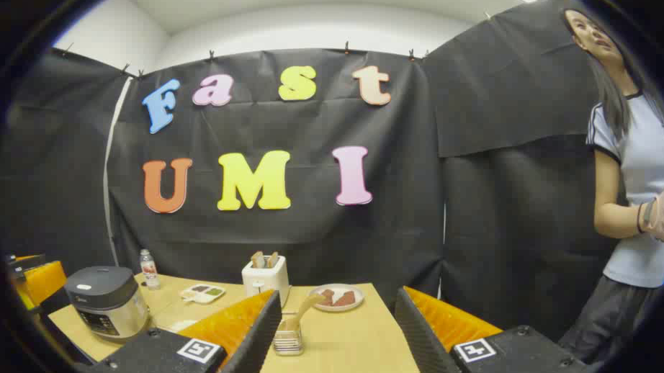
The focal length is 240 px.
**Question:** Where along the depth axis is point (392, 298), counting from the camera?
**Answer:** 100.6 centimeters

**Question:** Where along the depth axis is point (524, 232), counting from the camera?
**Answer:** 61.8 centimeters

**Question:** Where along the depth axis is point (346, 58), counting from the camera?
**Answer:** 123.8 centimeters

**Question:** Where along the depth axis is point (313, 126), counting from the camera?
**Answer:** 113.9 centimeters

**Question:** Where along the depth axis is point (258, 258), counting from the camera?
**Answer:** 75.2 centimeters

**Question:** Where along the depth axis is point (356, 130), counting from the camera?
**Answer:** 112.8 centimeters

